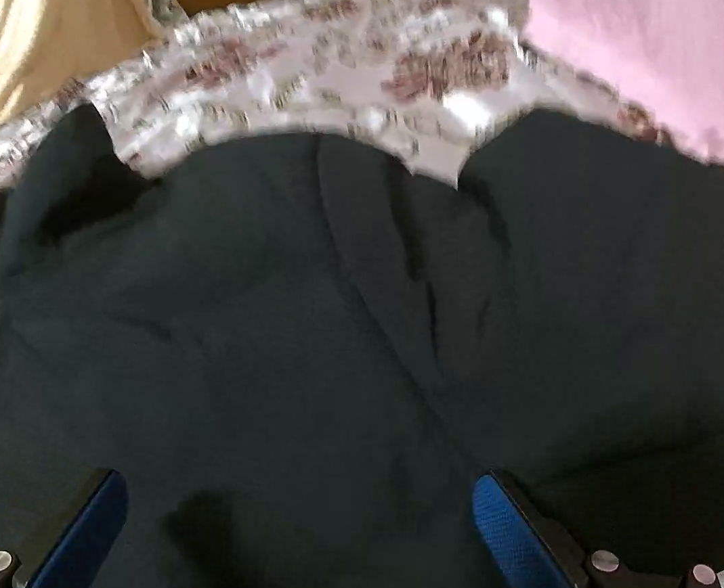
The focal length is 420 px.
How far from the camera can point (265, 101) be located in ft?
1.280

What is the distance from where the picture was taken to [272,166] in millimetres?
193

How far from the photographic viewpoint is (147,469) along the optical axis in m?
0.118

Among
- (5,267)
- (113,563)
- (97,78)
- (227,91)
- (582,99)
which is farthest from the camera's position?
(97,78)

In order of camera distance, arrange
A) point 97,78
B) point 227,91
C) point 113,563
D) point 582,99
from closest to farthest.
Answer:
point 113,563 < point 582,99 < point 227,91 < point 97,78

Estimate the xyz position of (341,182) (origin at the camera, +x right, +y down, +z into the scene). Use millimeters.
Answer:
(-8, -50, 182)

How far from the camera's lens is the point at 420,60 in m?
0.416

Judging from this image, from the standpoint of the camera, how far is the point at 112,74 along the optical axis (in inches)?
32.05

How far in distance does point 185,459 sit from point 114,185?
20.6cm

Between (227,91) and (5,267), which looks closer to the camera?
(5,267)

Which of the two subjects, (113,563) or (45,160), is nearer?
(113,563)

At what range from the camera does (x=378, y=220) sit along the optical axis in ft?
0.564

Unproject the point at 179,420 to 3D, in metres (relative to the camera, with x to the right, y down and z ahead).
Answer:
(-0.063, 0.043, 0.130)

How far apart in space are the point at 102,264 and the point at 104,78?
3.066ft

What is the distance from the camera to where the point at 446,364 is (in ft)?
0.442

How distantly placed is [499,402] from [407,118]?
276 mm

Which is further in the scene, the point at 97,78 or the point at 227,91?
the point at 97,78

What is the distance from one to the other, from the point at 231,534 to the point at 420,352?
0.084m

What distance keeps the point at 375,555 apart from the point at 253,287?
0.368 ft

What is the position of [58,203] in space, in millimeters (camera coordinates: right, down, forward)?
(-192, -67, 214)

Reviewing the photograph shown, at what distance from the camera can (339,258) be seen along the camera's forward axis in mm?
167

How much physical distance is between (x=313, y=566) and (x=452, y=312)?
9.6cm

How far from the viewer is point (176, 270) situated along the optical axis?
7.01 inches
